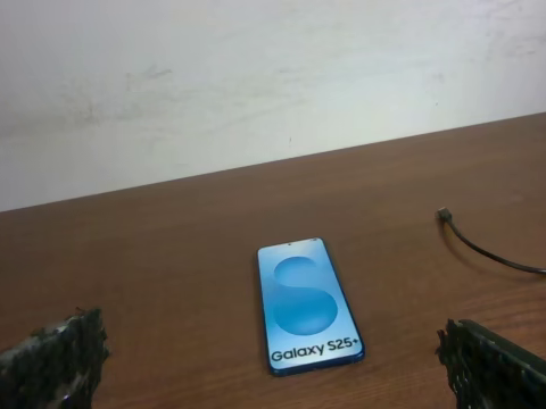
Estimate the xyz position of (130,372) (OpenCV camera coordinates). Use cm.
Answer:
(-11.6, 13.6, 30.0)

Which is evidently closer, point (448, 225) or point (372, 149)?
point (448, 225)

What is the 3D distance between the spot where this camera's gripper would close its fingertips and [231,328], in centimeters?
24.6

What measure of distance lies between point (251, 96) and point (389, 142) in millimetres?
253

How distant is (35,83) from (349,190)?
465 mm

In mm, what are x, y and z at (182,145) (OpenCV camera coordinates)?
(-145, -94, 597)

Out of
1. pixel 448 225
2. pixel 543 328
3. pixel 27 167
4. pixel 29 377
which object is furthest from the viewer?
pixel 27 167

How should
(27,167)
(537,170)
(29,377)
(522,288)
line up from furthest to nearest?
(27,167) > (537,170) > (522,288) > (29,377)

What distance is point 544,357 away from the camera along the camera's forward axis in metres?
0.26

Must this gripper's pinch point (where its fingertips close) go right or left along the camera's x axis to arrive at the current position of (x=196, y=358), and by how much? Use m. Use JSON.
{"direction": "left", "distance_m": 0.064}

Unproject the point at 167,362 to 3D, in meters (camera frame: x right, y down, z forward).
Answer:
(-0.086, 0.130, 0.303)

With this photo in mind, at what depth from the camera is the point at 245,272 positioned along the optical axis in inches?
15.39

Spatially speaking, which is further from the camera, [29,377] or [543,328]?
[543,328]

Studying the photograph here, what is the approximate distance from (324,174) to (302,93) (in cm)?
13.6

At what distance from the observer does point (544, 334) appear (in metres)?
0.28

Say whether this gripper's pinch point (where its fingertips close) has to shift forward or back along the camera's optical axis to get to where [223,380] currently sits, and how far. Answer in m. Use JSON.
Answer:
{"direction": "forward", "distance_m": 0.188}

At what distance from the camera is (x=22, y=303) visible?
393mm

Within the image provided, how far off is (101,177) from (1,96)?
0.559 feet

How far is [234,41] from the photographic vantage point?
0.54 meters

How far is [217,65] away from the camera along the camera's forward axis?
0.55 m

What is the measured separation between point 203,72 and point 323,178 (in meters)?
0.24

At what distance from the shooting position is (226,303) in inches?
13.93

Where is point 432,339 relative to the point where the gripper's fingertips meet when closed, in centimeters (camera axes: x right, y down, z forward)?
(12.6, 7.3, 19.4)

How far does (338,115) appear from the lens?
0.61 meters

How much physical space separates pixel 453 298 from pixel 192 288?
24.9 cm

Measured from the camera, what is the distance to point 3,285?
1.396ft

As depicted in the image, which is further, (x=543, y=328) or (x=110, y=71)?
(x=110, y=71)
